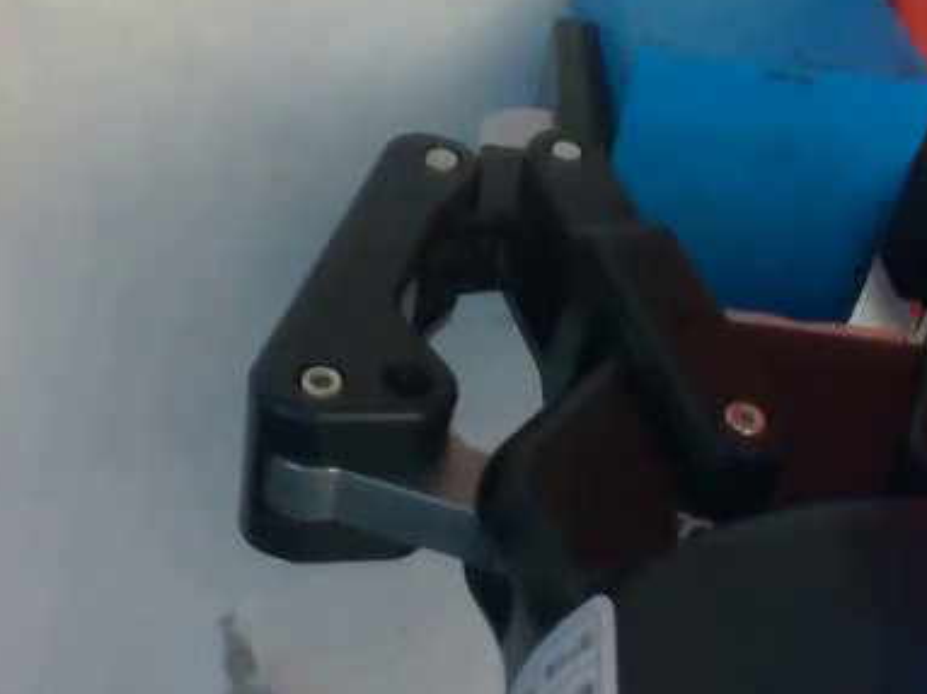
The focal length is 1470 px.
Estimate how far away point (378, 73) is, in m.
0.272
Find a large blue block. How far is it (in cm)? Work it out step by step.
Position in the image: (773, 95)
Edge pixels: (613, 103), (914, 149)
Apparent size = sqrt((914 - 613)**2 + (149 - 103)**2) = 304 px
True size ~ 4.3 cm
Distance = focal length * true size / apparent size = 1470 * 4.3 / 304 = 20.8 cm
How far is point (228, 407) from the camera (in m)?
0.313
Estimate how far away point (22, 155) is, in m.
0.270
